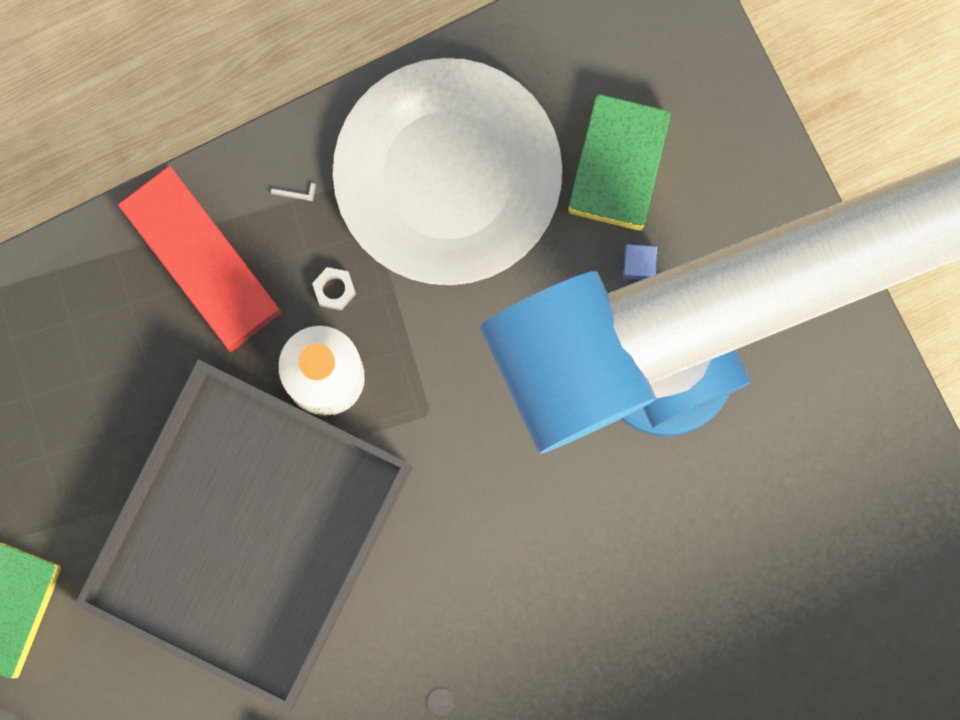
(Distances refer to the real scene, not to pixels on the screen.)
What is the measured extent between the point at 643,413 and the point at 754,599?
0.19 meters

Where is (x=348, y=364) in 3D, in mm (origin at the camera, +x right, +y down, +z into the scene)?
(-108, 4, 2622)

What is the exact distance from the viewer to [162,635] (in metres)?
2.71

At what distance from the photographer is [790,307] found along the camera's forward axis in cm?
218.3

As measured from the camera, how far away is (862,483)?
2726 millimetres

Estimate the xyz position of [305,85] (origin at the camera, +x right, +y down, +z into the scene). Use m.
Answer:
(-0.197, -0.310, 3.591)

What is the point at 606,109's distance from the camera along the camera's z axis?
2720mm

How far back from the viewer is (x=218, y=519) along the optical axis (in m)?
2.72

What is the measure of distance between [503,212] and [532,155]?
0.06m

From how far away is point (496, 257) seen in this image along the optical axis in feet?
8.94

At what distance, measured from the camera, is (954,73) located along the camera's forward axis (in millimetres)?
3592

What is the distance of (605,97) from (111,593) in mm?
598

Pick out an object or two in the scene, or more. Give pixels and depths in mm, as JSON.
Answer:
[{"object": "bin", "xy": [244, 535], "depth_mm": 2718}, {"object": "block", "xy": [200, 258], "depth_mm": 2708}]

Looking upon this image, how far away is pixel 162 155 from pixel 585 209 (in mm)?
985

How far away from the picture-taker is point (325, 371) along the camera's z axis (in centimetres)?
259.0

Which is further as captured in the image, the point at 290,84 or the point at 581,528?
the point at 290,84

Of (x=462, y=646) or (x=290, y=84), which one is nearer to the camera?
(x=462, y=646)
